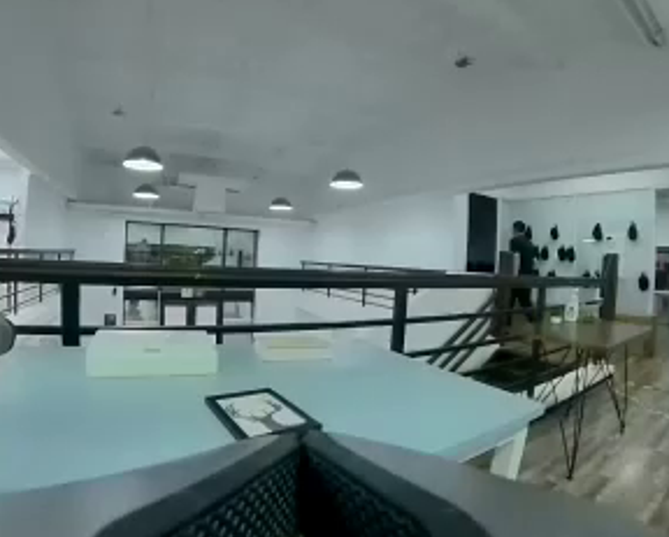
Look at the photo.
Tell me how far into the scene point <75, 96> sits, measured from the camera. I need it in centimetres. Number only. 360.7
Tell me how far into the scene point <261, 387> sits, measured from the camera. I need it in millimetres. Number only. 795
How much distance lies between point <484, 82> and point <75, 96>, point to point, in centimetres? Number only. 536.3
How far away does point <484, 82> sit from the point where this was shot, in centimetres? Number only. 409.0
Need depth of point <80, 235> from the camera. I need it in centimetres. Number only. 559.6
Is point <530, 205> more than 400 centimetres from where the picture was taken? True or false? True.
